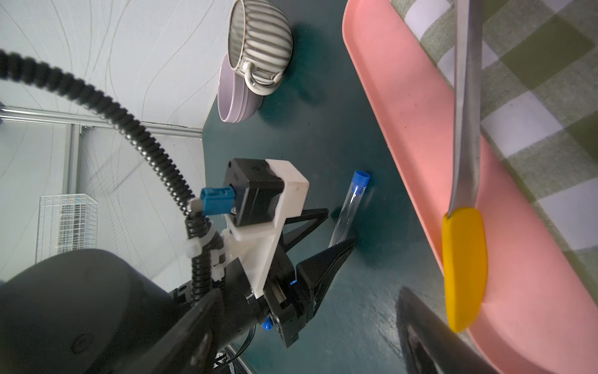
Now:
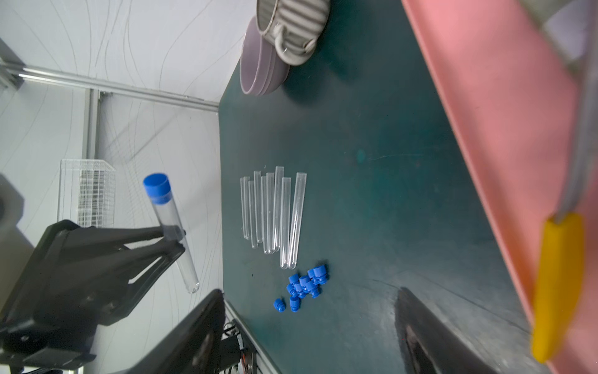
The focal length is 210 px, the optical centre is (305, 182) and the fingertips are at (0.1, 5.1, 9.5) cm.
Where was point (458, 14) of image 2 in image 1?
[385, 54]
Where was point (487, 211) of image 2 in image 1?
[416, 212]
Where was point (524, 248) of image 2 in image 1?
[443, 239]
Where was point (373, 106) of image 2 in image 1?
[333, 127]
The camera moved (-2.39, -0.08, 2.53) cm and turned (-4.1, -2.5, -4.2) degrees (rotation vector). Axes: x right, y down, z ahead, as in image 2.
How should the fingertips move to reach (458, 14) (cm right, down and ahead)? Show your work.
Match in image 1: (385, 54)
Lens distortion: small
With the camera's turn undone = (385, 54) rotated by (4.1, 2.5, 4.2) degrees = (410, 37)
Parallax in x = 410 - 458 = -48 px
Pixels from centre = 410 - 305 = 105 px
Depth = (focal length * move right - pixels from centre * move ahead) / parallax = (210 * (-2.39) - 105 * 2.53) / (-48) = (-501.9 - 265.65) / (-48) = -767.55 / (-48) = 16.0 cm
Right of the camera ~ 11.6 cm
Down from the camera ~ -11.9 cm
From the fingertips = (right, down, depth) - fingertips = (11.6, -11.9, 16.0) - (0.1, 5.1, 9.5) = (11.5, -17.0, 6.5) cm
Would closing now pinch that exact spot? no
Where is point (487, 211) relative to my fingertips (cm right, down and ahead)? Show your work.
Match in image 1: (416, 212)
Lens distortion: small
With the camera's turn undone = (416, 212) rotated by (4.1, 2.5, 4.2) degrees = (425, 206)
Parallax in x = 425 - 487 = -62 px
Pixels from centre = 425 - 305 = 120 px
Depth = (focal length * move right - pixels from centre * move ahead) / parallax = (210 * (-2.39) - 120 * 2.53) / (-62) = (-501.9 - 303.6) / (-62) = -805.5 / (-62) = 13.0 cm
Right of the camera = (x - centre x) * depth / focal length = (487 - 305) * 13.0 / 210 = 11.3 cm
Down from the camera = (y - centre y) * depth / focal length = (211 - 182) * 13.0 / 210 = 1.8 cm
From the fingertips = (right, down, depth) - fingertips = (11.3, 1.8, 13.0) - (0.1, 5.1, 9.5) = (11.2, -3.3, 3.5) cm
Would closing now pinch that exact spot? no
